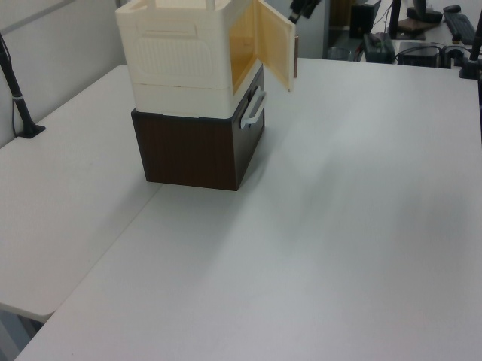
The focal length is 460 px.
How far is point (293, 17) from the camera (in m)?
1.06
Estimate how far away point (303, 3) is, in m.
1.02
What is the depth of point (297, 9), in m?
1.03
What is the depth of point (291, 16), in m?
1.06
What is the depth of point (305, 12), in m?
1.15
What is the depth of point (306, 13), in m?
1.15
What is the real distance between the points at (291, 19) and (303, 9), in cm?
3.7
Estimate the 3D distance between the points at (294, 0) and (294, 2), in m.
0.005
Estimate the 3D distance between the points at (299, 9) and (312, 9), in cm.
12.1
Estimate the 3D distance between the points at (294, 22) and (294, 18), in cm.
0.8
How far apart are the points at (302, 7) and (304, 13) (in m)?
0.13
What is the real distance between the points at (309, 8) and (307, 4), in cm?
9.6
